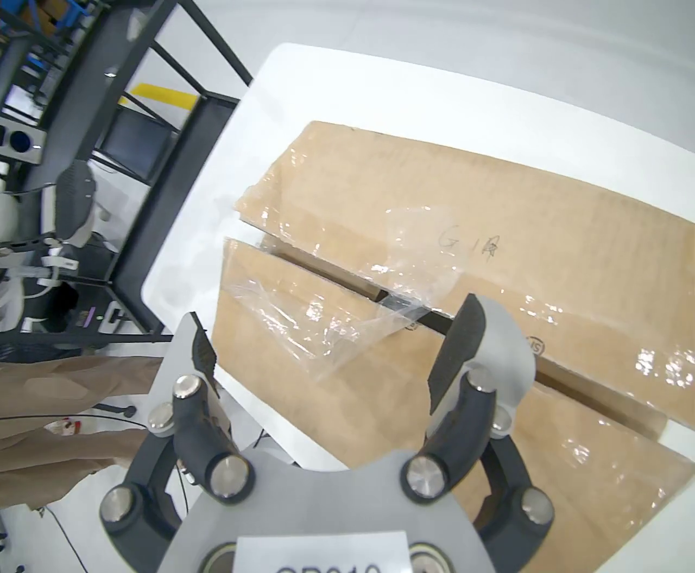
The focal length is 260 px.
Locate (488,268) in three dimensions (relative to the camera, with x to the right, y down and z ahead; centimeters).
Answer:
(9.4, -1.3, 16.1)

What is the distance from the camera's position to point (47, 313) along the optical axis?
1.045 metres

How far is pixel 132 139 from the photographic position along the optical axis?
132.5 cm

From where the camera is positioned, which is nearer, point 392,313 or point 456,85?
point 392,313

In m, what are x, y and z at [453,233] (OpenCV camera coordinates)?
(0.077, -0.037, 0.172)

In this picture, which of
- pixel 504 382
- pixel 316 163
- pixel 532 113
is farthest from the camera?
pixel 532 113

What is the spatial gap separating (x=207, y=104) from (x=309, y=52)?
56.8cm

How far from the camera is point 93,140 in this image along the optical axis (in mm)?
467

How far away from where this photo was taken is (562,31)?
79.2cm

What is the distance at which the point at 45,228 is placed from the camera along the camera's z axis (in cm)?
17.8

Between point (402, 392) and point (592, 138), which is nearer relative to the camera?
point (402, 392)

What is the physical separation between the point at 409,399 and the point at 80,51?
3.451 feet

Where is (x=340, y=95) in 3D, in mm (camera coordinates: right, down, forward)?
(5, -331, 429)

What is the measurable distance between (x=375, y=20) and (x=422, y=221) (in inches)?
56.71

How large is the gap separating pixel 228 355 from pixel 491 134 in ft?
1.357

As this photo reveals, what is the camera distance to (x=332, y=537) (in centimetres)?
5.1

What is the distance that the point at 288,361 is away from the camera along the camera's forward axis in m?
0.211

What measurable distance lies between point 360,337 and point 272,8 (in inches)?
76.91

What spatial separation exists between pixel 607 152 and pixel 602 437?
0.338 m

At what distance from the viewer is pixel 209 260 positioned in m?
0.487

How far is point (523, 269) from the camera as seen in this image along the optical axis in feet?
0.503

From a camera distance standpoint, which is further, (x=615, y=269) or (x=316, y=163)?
(x=316, y=163)

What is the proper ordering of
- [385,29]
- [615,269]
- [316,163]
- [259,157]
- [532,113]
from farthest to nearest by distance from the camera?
[385,29] → [259,157] → [532,113] → [316,163] → [615,269]
